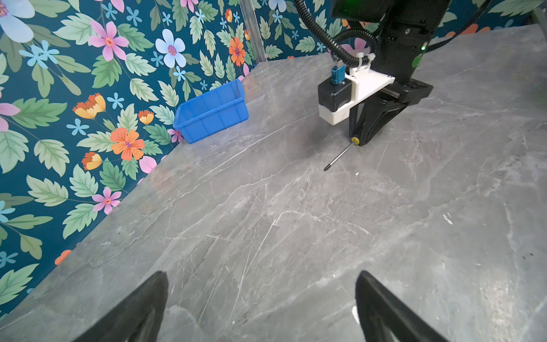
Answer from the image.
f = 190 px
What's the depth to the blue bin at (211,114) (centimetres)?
Depth: 49.7 centimetres.
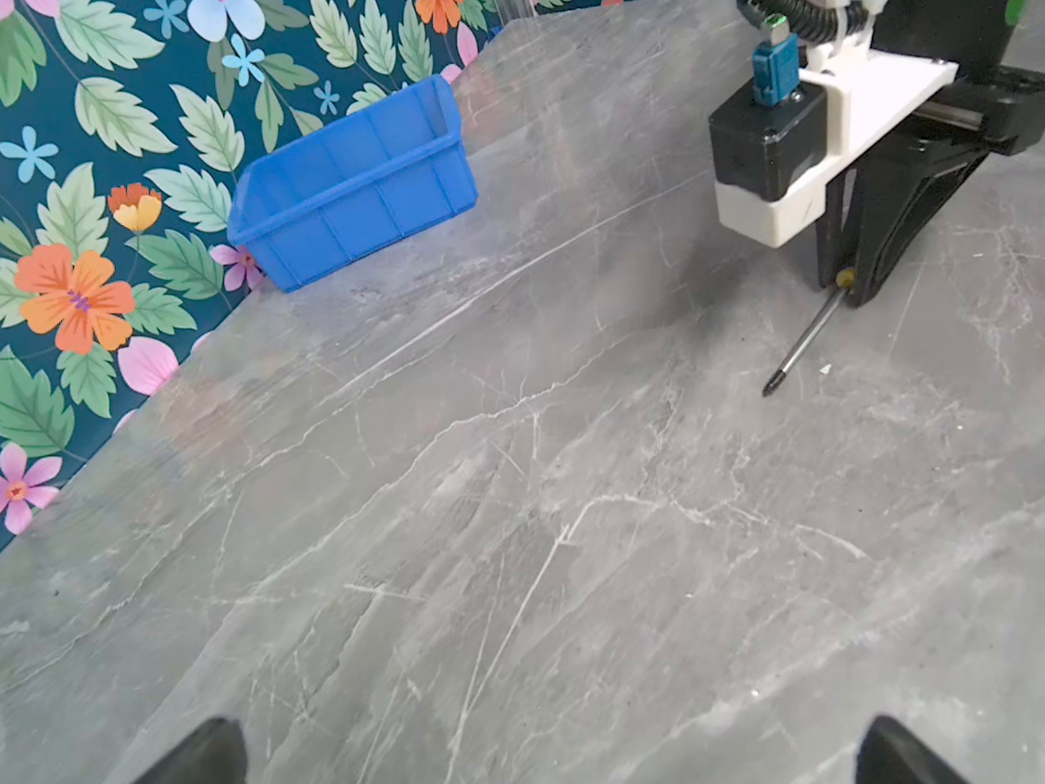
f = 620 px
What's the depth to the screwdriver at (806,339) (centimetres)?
Depth: 32.3 centimetres.
